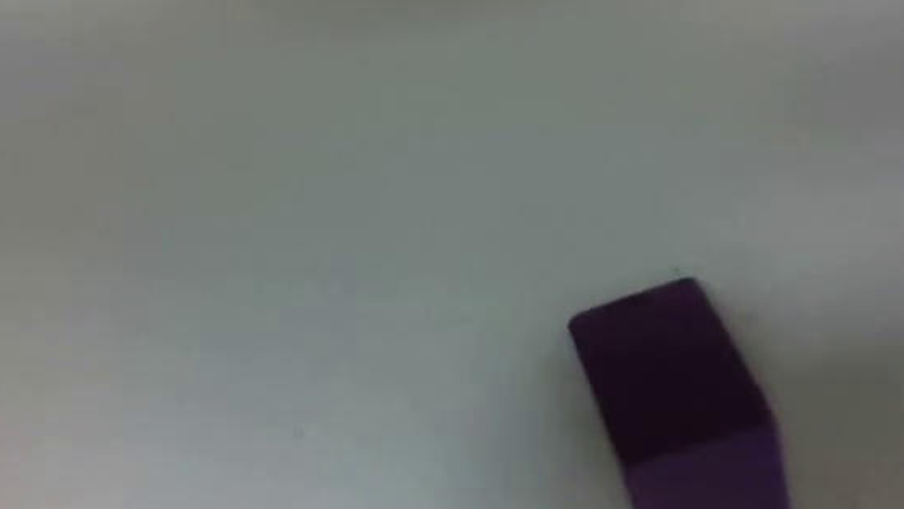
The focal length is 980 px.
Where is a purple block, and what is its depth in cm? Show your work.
Pixel: (684, 410)
Endpoints: (616, 453), (764, 401)
Span in pixels = √((764 - 616)² + (453 - 401)²) = 157 px
Physical span ≈ 2.9 cm
Distance from the camera = focal length × physical span / span in pixels = 980 × 2.9 / 157 = 18.1 cm
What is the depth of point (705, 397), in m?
0.19
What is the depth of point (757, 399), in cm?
18.3
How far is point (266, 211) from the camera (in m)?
0.22
